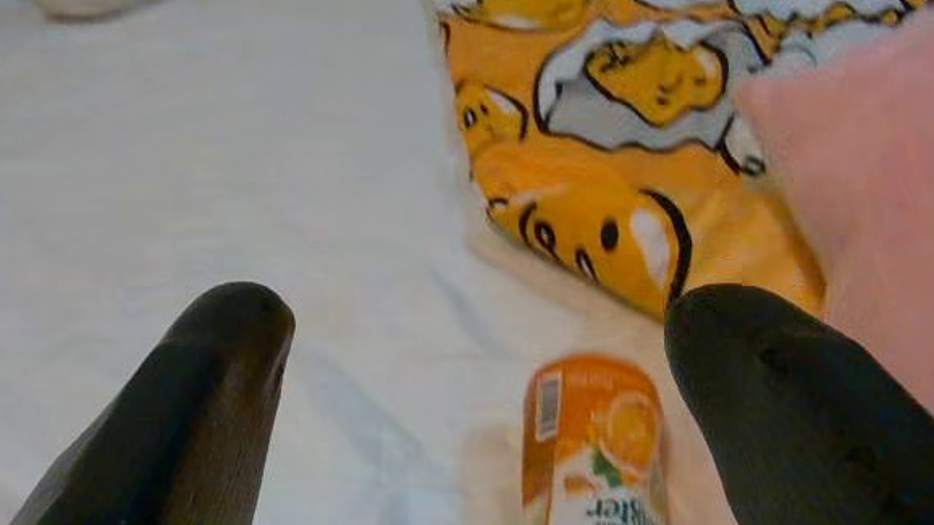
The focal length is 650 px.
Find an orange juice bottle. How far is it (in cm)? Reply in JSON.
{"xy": [592, 511], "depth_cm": 21.7}
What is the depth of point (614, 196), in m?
0.337
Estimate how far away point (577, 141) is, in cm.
43.5
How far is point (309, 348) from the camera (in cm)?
35.6
